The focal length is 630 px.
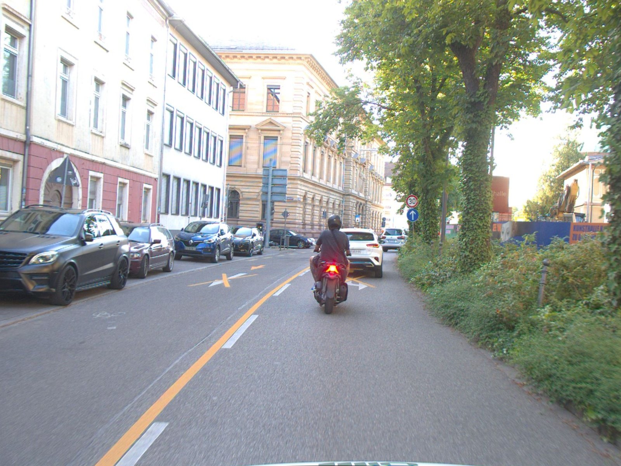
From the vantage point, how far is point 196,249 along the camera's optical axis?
25.0m

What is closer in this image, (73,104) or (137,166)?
(73,104)

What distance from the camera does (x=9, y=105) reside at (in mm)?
18313

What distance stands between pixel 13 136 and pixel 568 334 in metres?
17.3

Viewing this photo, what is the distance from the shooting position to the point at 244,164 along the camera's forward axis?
191ft

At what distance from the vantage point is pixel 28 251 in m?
10.9

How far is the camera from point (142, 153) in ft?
97.4

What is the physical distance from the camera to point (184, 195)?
36.8 metres

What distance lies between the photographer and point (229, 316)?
10401 mm

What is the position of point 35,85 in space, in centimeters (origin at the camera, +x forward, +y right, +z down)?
(1944, -838, -428)

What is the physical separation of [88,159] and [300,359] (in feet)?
60.9

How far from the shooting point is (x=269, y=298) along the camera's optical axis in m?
13.0

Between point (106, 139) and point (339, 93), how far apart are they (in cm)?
977

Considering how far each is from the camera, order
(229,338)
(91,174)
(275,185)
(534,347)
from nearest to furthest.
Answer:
(534,347)
(229,338)
(91,174)
(275,185)

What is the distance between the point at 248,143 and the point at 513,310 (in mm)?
51772

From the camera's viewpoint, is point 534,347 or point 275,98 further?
point 275,98

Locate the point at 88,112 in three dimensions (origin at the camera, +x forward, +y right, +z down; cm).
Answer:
(2339, -816, -421)

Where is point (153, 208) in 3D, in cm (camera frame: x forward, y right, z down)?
(3166, -784, -115)

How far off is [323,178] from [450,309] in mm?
57339

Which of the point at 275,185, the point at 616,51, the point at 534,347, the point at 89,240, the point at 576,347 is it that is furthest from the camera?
the point at 275,185

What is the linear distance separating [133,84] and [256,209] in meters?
30.3

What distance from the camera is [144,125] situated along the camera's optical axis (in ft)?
98.0

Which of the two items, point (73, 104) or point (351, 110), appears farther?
point (351, 110)
